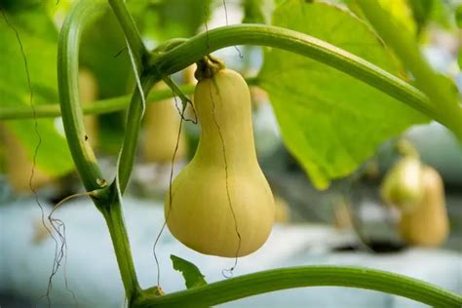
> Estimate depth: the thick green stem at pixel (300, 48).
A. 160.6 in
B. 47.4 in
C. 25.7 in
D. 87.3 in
B
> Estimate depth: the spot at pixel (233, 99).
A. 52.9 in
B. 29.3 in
A
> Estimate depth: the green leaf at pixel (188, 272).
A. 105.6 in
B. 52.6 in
B
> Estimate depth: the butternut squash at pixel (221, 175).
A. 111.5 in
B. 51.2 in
B
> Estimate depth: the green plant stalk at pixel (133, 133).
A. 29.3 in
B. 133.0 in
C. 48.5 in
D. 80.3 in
C
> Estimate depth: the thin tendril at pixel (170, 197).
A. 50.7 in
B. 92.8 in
A
